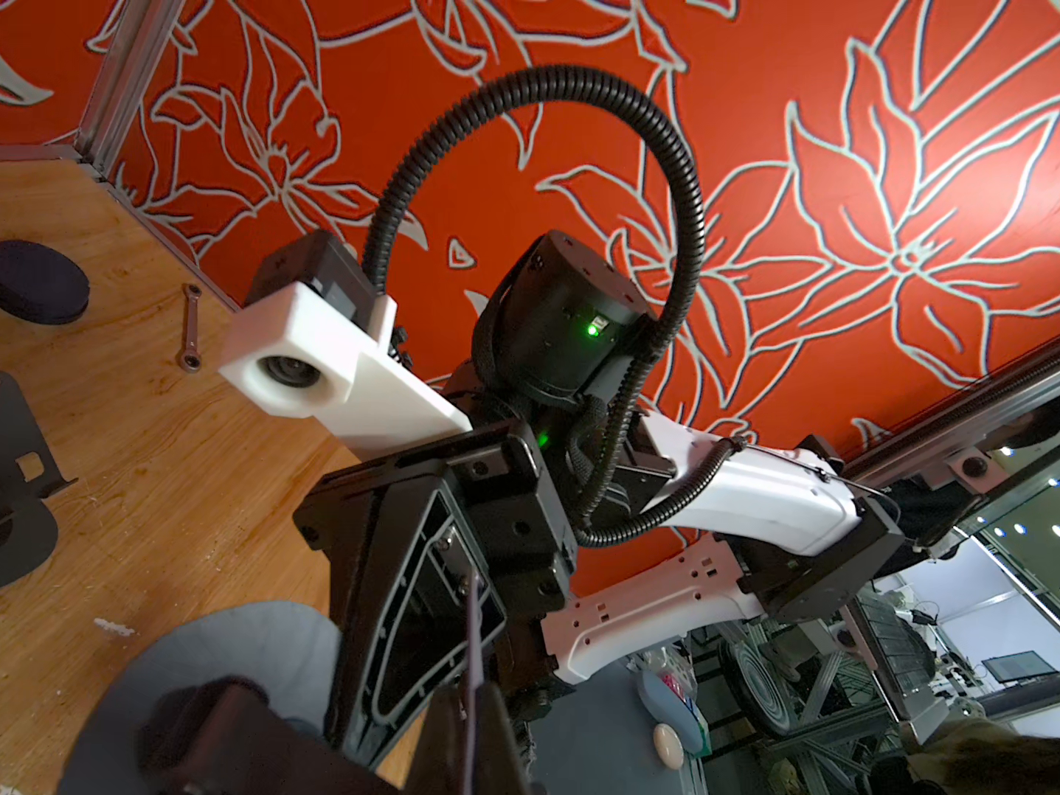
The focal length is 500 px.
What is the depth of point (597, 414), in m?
0.250
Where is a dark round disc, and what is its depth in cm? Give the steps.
Position in the image: (31, 281)
Edges: (20, 318), (48, 247)
Span in the image = sqrt((48 - 20)**2 + (318 - 247)**2) = 76 px
Actual span ~ 7.6 cm
Distance from the camera = focal length * actual span / span in the image = 500 * 7.6 / 76 = 50.0 cm
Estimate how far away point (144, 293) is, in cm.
58.2
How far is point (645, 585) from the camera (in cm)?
47.3
